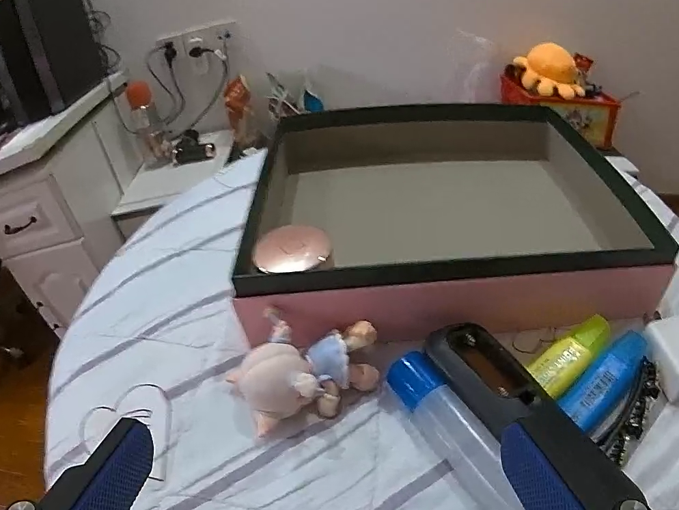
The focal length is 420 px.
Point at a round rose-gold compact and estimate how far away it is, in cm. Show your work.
Position in the image: (285, 249)
Edge pixels: (252, 251), (331, 245)
Apparent span = √((331 - 252)² + (251 - 245)²) = 79 px
True span ≈ 4.5 cm
Depth = focal length · true span / apparent span = 420 · 4.5 / 79 = 23.9 cm
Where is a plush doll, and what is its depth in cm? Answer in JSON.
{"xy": [547, 67], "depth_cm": 88.6}
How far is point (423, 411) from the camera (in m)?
0.200
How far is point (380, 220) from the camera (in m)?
0.329
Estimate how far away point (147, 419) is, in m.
0.225
